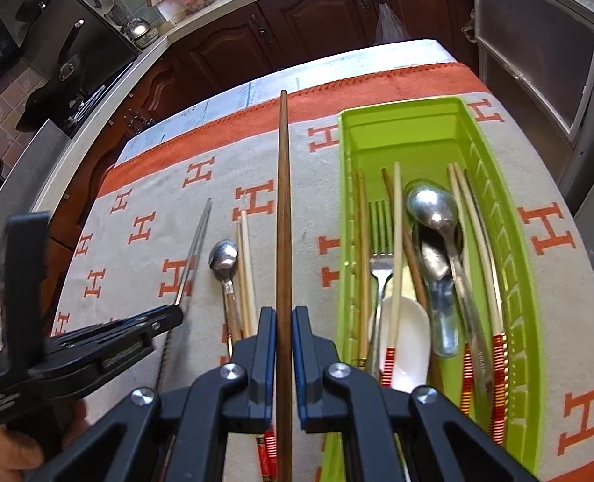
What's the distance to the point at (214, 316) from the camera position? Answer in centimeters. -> It's roughly 23.6 centimeters from the lens.
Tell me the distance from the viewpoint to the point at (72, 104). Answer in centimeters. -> Roughly 60.7 centimeters from the viewpoint.
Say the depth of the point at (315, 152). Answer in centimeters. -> The depth is 29.0 centimeters.
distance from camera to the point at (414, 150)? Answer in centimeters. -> 24.4 centimeters, roughly.
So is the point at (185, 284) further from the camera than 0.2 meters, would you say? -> Yes.
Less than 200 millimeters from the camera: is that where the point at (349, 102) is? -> No.
